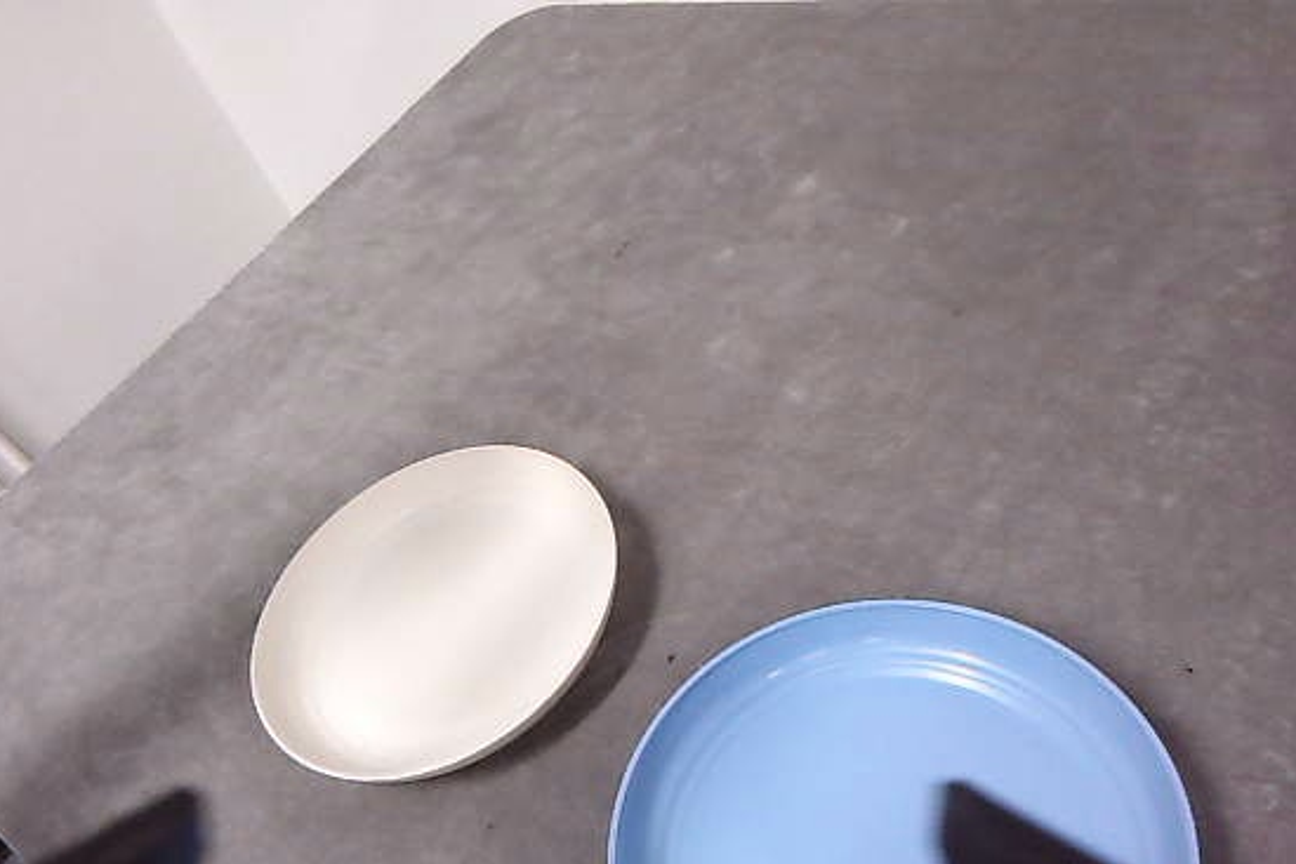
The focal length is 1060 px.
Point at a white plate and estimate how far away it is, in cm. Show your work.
Position in the image: (434, 617)
Edge pixels: (294, 756), (579, 472)
Size in pixels = √((579 - 294)² + (756 - 472)²) = 402 px
True size ≈ 19.6 cm
Distance = focal length × true size / size in pixels = 1060 × 19.6 / 402 = 51.7 cm
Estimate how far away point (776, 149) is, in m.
0.685
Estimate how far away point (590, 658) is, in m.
0.497
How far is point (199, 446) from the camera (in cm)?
72.3
